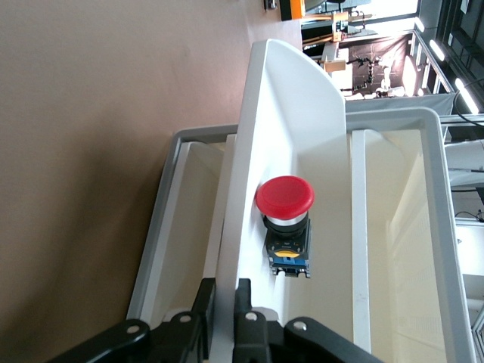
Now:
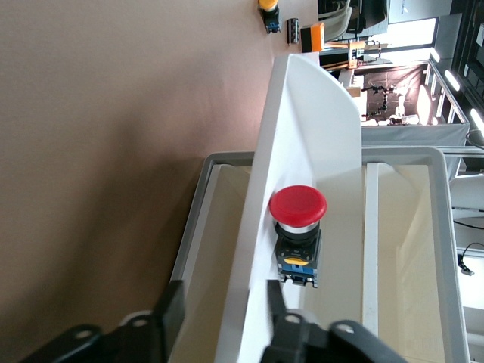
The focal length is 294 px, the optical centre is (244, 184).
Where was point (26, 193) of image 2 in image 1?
out of view
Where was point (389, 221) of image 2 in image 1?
[379, 195]
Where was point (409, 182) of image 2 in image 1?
[399, 150]
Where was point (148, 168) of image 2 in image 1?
[98, 148]
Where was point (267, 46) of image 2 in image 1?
[240, 10]
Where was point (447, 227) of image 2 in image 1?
[444, 198]
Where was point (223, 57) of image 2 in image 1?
[187, 19]
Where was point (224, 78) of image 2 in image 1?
[191, 44]
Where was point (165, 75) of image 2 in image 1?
[111, 36]
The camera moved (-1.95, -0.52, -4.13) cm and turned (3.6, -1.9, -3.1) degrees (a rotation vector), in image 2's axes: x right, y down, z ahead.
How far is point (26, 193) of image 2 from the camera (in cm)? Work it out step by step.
In image 1: out of view, so can't triangulate
Estimated depth ~ 19.7 cm
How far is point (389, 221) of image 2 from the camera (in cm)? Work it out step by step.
In image 1: (379, 195)
Lens distortion: small
With the camera's turn undone = (379, 195) rotated by (-3.6, 1.9, 3.1) degrees = (390, 222)
Shift in x = 390 - 389 = 1 px, too small to triangulate
Estimated depth ~ 45.1 cm
